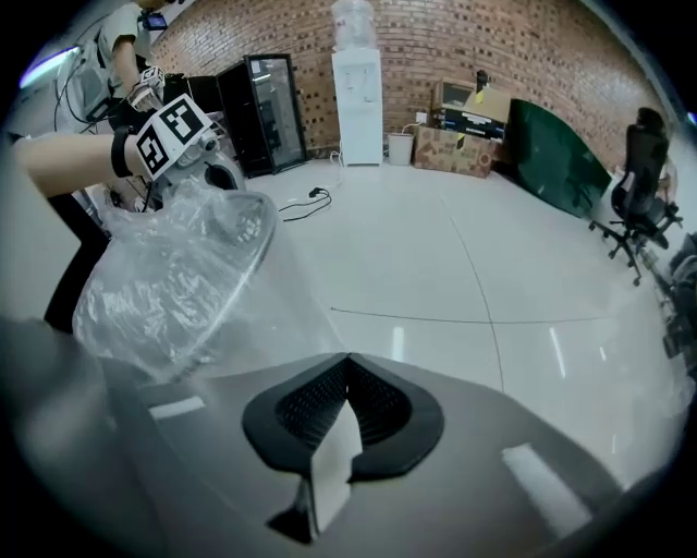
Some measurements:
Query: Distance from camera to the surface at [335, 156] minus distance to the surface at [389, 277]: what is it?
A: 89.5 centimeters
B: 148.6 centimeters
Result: A
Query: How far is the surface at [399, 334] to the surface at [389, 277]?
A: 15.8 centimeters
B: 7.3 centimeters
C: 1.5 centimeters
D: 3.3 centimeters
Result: A
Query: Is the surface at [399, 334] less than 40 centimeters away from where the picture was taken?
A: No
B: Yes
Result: B
